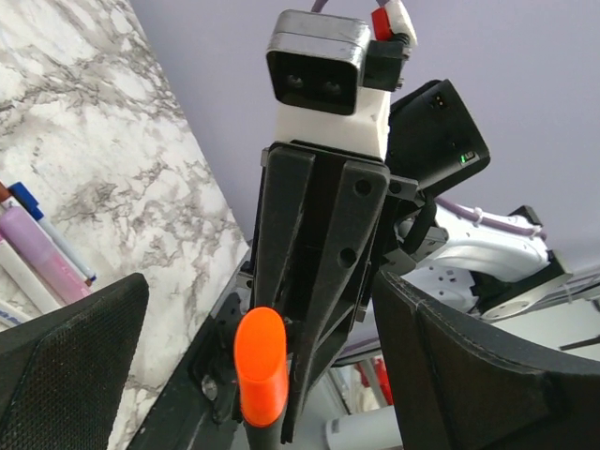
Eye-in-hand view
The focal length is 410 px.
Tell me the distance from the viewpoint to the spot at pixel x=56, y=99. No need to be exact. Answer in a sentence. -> The estimated depth of the spot at pixel x=56, y=99 from the camera is 41 cm.
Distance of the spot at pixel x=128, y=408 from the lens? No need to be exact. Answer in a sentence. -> From where the picture was taken, the spot at pixel x=128, y=408 is about 36 cm away.
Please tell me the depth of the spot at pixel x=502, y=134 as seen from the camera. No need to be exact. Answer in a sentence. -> The camera depth at the spot at pixel x=502, y=134 is 71 cm.
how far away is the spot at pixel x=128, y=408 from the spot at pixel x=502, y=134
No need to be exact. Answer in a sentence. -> Taking depth into account, the spot at pixel x=502, y=134 and the spot at pixel x=128, y=408 are 69 cm apart.
